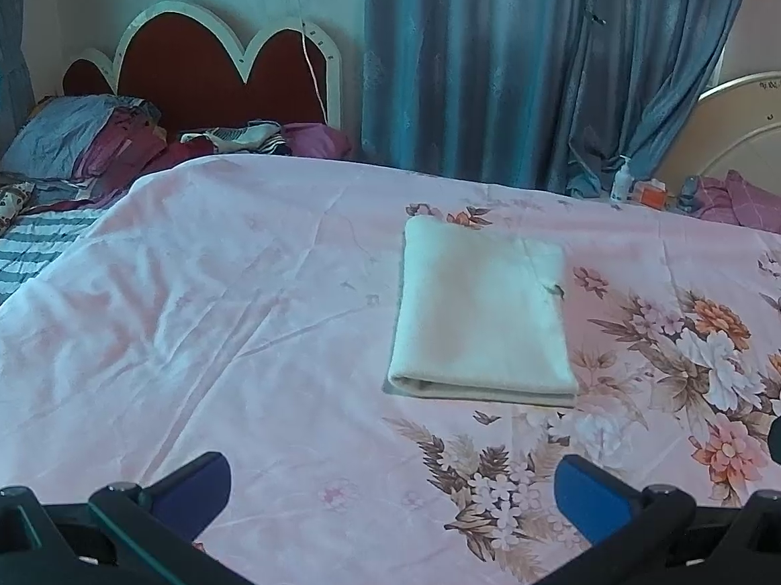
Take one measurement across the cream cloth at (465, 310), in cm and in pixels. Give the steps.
Real span: about 17.2 cm
Edge pixels: (400, 303), (562, 322)
Apparent span = sqrt((562 - 400)^2 + (322 - 303)^2) = 163 px
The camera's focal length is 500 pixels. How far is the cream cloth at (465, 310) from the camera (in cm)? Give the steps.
Depth = focal length * real span / apparent span = 500 * 17.2 / 163 = 52.8 cm
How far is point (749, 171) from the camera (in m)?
1.593
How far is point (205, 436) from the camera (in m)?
0.414
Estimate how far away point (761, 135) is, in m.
1.486
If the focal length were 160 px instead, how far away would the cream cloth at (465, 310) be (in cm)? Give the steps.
Depth = focal length * real span / apparent span = 160 * 17.2 / 163 = 16.9 cm
